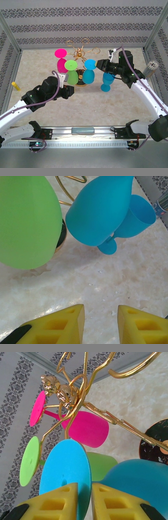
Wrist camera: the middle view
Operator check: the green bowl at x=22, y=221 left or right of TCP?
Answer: Relative to my fingers, the green bowl at x=22, y=221 is on my left.
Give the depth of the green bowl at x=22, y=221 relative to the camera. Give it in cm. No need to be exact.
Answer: In camera coordinates, the green bowl at x=22, y=221 has a depth of 12 centimeters.
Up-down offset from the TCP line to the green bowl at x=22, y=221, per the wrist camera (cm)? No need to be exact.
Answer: In the tool frame, the up-or-down offset from the tool line to the green bowl at x=22, y=221 is 5 centimeters up.
